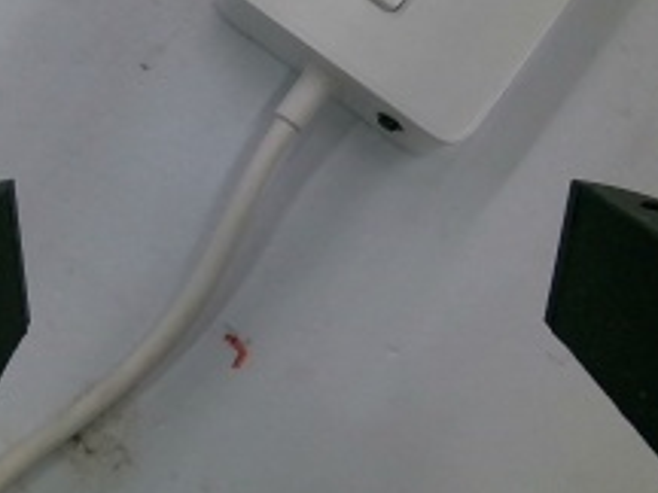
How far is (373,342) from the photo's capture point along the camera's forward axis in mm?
214

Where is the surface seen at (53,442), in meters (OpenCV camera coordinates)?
(-0.084, 0.060, 0.195)

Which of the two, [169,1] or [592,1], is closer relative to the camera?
[169,1]

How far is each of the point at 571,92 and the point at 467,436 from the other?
0.114m

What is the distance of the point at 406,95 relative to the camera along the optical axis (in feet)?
0.603

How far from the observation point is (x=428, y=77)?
0.185m

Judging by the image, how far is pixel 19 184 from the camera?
0.636 ft

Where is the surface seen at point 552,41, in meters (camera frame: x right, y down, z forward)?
(0.070, -0.066, 0.220)

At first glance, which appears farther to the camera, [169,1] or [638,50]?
[638,50]

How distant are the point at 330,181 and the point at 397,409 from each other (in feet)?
0.246

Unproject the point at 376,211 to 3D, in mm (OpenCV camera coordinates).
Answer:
(14, -11, 213)

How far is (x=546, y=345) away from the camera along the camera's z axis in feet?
0.734

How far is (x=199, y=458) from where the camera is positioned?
207 mm

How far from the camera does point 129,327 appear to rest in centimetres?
20.1

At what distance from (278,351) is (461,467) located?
0.225 ft

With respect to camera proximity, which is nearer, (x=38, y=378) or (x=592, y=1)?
(x=38, y=378)

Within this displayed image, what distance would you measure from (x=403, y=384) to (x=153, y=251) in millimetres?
89

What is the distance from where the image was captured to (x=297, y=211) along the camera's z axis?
0.685 feet

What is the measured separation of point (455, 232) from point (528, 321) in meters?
0.036

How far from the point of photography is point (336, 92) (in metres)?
0.200

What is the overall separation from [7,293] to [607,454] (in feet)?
0.650
